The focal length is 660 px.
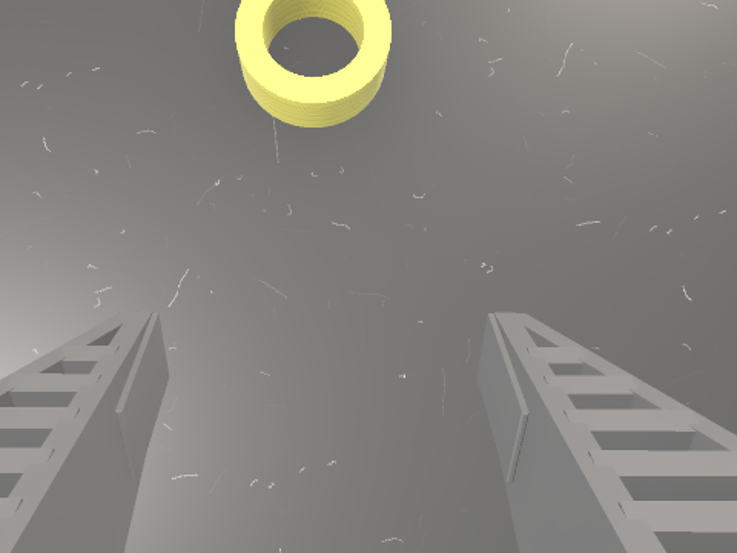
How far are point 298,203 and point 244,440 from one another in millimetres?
77

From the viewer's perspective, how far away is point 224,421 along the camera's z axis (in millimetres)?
199

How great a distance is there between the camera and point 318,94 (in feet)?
0.66

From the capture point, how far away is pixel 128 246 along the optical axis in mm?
207

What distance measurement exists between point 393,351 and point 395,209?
0.05 m

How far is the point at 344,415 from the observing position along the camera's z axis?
20.3cm

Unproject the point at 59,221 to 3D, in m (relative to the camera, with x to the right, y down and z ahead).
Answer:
(-0.100, -0.018, 0.206)

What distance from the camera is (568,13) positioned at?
0.23m

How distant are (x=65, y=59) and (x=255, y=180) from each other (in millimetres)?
78

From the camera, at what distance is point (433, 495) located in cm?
20.1

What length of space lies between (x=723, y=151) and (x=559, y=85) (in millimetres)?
59

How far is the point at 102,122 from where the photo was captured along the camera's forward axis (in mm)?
213

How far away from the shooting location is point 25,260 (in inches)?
8.00

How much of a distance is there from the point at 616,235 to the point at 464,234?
0.05 m

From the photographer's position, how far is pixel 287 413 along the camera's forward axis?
0.20 m

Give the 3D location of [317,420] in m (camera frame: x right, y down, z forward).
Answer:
(-0.016, 0.044, 0.202)

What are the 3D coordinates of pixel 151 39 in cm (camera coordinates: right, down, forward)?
(-7.4, -8.1, 22.0)
